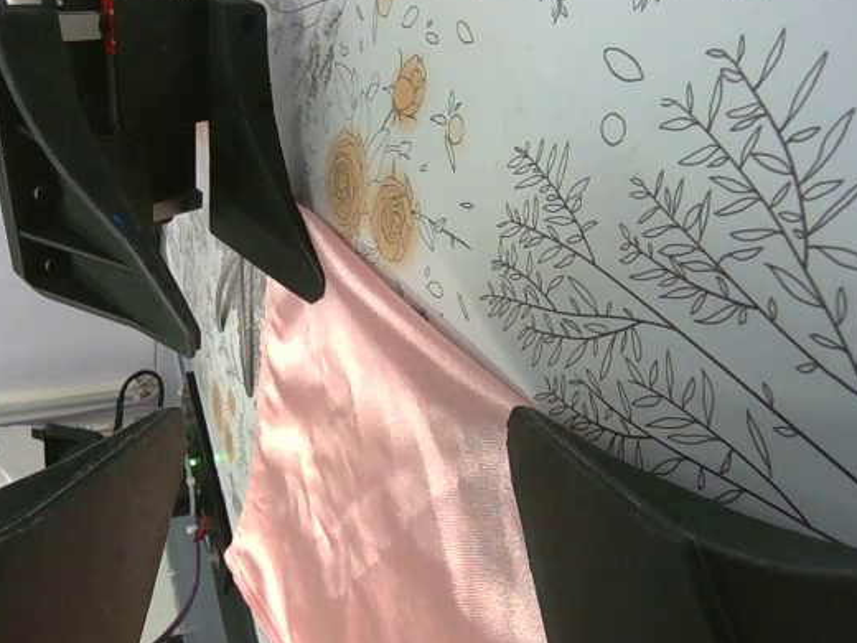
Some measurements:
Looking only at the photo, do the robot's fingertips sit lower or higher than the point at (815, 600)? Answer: higher
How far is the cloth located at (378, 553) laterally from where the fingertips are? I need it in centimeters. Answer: right: 1.1
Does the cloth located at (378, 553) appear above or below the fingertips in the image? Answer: below
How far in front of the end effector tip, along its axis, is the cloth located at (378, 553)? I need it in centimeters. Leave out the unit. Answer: 1.0
